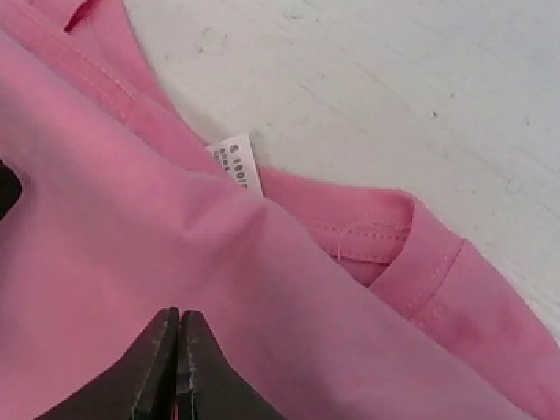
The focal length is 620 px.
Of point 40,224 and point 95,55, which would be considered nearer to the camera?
point 40,224

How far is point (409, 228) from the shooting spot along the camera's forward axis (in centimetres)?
19.7

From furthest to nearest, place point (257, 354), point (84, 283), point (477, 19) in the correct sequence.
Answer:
point (477, 19) > point (84, 283) > point (257, 354)

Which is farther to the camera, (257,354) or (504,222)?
(504,222)

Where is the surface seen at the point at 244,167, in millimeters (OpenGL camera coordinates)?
(-13, 15, -224)

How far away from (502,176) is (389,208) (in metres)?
0.037

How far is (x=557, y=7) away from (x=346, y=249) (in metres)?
0.103

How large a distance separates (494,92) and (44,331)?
16.6 cm

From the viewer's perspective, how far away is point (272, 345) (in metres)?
0.168

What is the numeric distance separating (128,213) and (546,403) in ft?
0.437

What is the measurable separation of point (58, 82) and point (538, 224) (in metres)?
0.156

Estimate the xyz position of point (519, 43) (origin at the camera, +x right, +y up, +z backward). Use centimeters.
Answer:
(7.7, 5.3, -21.3)

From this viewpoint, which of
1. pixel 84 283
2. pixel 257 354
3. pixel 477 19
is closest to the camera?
pixel 257 354

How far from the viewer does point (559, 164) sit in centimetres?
20.3

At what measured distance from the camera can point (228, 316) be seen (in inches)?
6.88

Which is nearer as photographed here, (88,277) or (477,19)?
(88,277)

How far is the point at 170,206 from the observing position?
0.175 metres

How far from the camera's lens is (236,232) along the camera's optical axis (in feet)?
0.566

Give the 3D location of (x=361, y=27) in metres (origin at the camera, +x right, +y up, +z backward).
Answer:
(0.028, 0.064, -0.226)

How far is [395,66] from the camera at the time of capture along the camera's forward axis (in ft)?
0.725

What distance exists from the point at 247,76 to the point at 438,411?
0.446 feet

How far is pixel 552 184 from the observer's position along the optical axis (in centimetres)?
20.2

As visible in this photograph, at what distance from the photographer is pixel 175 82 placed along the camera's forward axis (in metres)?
0.239
